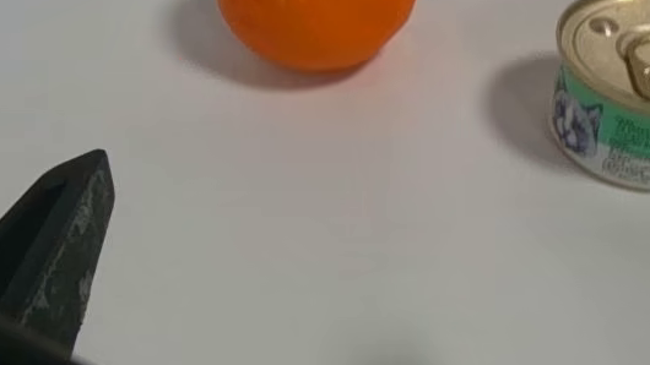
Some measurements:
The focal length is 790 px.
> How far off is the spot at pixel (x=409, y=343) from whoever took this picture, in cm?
About 21.1 centimetres.
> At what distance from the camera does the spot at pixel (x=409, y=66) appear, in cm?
About 29.8 centimetres.
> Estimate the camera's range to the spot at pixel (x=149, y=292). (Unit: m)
About 0.228 metres.
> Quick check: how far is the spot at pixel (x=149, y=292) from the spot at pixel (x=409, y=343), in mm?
About 76 millimetres.
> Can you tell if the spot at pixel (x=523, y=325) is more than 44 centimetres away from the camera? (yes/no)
No.
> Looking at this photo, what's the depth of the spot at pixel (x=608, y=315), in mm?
About 214 millimetres.
